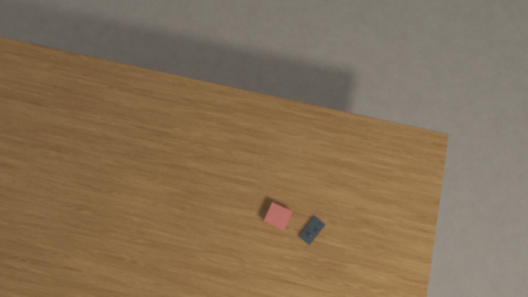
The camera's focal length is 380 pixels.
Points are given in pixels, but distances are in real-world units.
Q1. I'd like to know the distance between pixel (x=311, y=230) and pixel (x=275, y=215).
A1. about 12.0 cm

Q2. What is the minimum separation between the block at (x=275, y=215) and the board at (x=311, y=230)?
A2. about 4.8 cm

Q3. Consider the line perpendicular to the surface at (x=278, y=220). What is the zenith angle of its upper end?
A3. about 1°

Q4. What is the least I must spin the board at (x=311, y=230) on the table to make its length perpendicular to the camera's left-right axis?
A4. about 38°

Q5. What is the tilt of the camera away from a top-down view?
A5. about 11°

